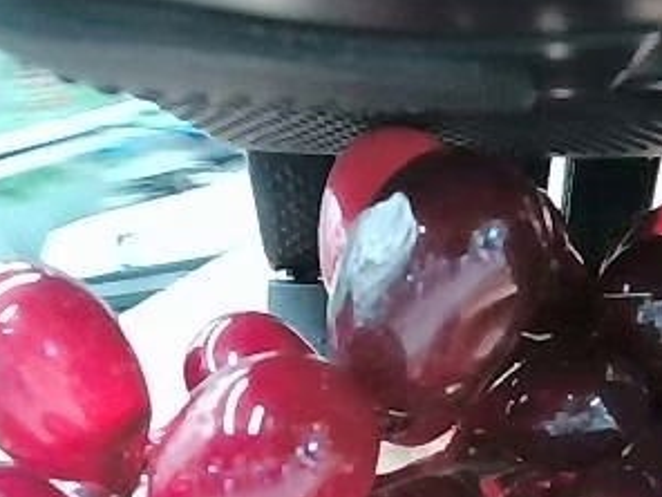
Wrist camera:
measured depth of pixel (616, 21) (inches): 2.1
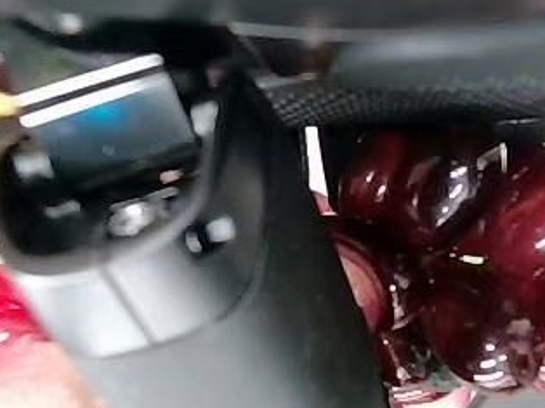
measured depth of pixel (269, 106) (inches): 2.6
